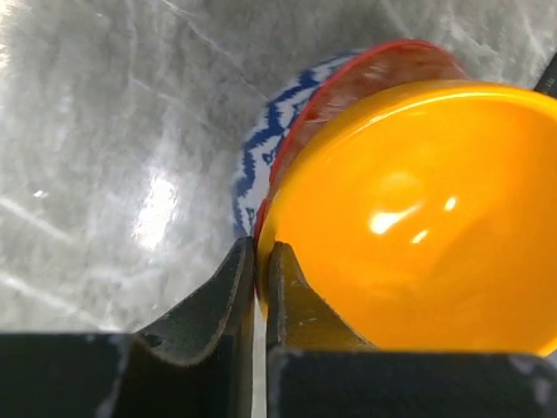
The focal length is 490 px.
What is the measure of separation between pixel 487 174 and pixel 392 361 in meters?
0.153

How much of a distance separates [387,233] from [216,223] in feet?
0.282

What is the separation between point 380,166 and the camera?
17.1 centimetres

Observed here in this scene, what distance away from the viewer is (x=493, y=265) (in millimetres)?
180

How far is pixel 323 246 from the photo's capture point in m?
0.176

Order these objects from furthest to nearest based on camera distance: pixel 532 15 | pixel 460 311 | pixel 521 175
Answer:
1. pixel 532 15
2. pixel 460 311
3. pixel 521 175

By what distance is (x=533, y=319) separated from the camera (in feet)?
0.555

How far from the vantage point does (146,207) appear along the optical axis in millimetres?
220

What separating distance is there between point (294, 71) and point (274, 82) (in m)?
0.010

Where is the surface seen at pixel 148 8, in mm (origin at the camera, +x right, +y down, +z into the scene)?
(-49, -76, 184)

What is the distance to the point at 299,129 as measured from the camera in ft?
0.502

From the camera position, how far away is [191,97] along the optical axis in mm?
204

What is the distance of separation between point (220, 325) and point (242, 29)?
0.147 metres

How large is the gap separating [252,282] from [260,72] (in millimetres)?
125

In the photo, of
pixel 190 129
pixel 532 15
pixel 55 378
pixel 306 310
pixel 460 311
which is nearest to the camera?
pixel 55 378

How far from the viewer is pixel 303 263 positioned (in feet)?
0.566

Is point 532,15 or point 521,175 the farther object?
point 532,15

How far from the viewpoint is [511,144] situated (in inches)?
6.12

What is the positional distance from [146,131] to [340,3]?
0.098m

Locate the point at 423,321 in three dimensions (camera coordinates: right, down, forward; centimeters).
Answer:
(5.5, 4.3, 18.7)

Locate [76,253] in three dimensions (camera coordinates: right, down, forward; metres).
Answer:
(-0.089, 0.020, 0.219)

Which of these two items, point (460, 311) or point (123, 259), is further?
point (123, 259)
